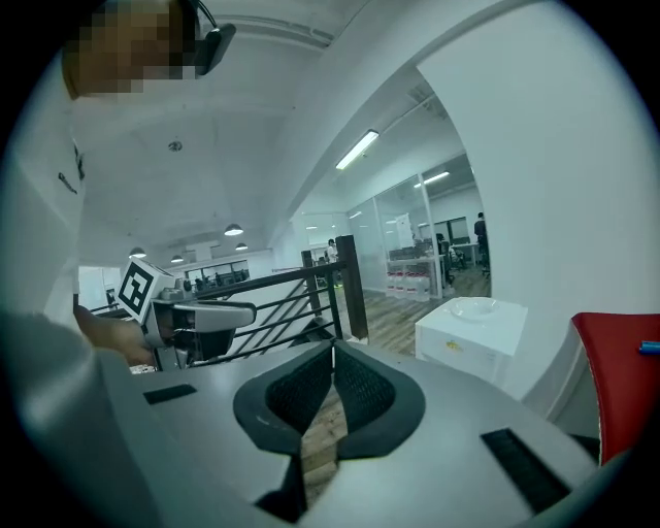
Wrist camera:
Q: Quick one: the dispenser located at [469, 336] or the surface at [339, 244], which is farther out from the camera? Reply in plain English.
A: Of the surface at [339, 244] and the dispenser located at [469, 336], the one farther from the camera is the surface at [339, 244].
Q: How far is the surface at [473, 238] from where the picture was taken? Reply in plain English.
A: From the viewpoint of this photo, the surface at [473, 238] is 13ft away.
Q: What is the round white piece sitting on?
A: It is on top of the white boxy unit near the wall on the right.
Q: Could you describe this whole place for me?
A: This is a fisheye view of a bright, white-walled office with wooden flooring, a dark railing and glass partitions. A gripper with dark, textured jaws fills the foreground, and another device with a black-and-white square marker is on the left. Part of something red shows at the right edge, and lamps hang from the ceiling in the background.
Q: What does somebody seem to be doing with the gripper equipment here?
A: Someone seems to be handling or setting up hand-held grippers, though no object is being grasped in this view.
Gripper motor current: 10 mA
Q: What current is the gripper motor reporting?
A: The gripper motor is reporting 10 mA.
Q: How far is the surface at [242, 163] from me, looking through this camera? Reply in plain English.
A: In this image, the depth of the surface at [242, 163] is roughly 10ft.
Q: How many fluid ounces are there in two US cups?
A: Two US cups contain 16 US fluid ounces.
